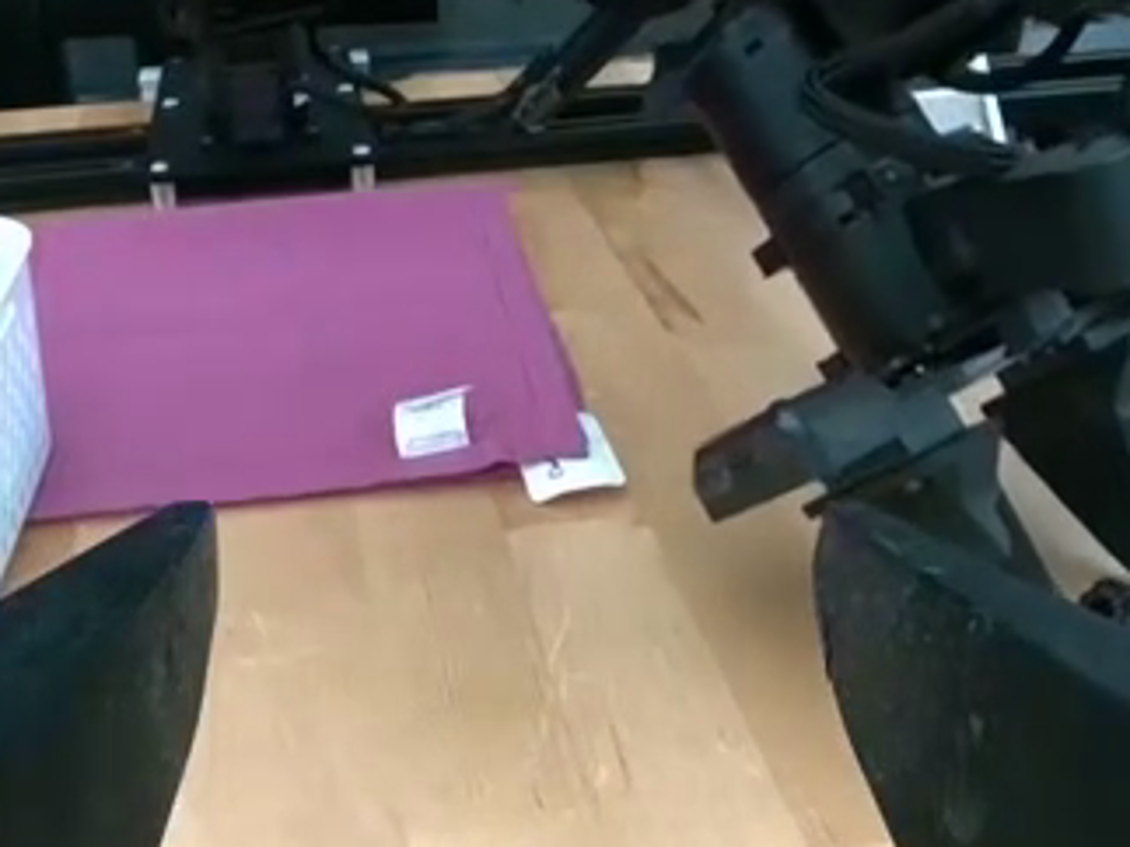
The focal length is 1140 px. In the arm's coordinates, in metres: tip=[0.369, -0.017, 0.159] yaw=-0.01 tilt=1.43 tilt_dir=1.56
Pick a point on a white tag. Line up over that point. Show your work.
White tag: pixel (554, 474)
Going straight down, the gripper lands: below the image
Offset right in the image ≈ 0.030 m
Offset up in the image ≈ 0.233 m
Image right, in the arm's axes = (cos(yaw), sin(yaw)) = (cos(-0.01), sin(-0.01)) = (1.000, -0.010)
Image up, in the arm's axes = (-sin(yaw), cos(yaw)) = (0.010, 1.000)
Move = offset right * image right + offset up * image up = 0.030 * (1.000, -0.010) + 0.233 * (0.010, 1.000) = (0.032, 0.233) m
New position = tip + move = (0.369, -0.017) + (0.032, 0.233) = (0.401, 0.216) m
Distance to move = sqrt(0.032^2 + 0.233^2) = 0.235 m
Lined up before moving (within 0.02 m)? 0.235 >= 0.02, so no
